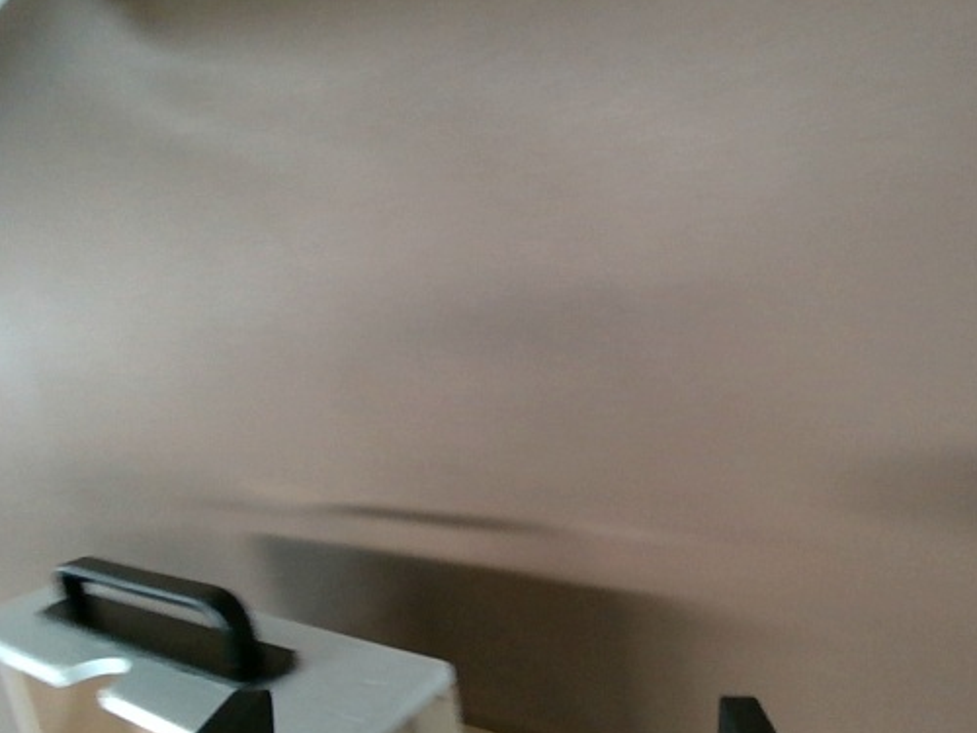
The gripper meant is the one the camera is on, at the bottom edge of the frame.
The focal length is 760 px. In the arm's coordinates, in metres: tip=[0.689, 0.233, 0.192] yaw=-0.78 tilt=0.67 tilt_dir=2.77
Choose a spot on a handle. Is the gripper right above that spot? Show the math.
Handle: pixel (215, 603)
Where the gripper would land: (791, 444)
Offset right in the image ≈ -0.198 m
Offset up in the image ≈ -0.071 m
Image right, in the arm's axes = (cos(yaw), sin(yaw)) = (cos(-0.78), sin(-0.78)) = (0.711, -0.703)
Image up, in the arm's axes = (-sin(yaw), cos(yaw)) = (0.703, 0.711)
Move = offset right × image right + offset up × image up = -0.198 × (0.711, -0.703) + (-0.071) × (0.703, 0.711) = (-0.191, 0.089) m
New position = tip + move = (0.689, 0.233) + (-0.191, 0.089) = (0.498, 0.322) m
Length of the move = √((-0.191)² + 0.089²) = 0.211 m
Lined up (within 0.02 m)? 0.211 ≥ 0.02, so no
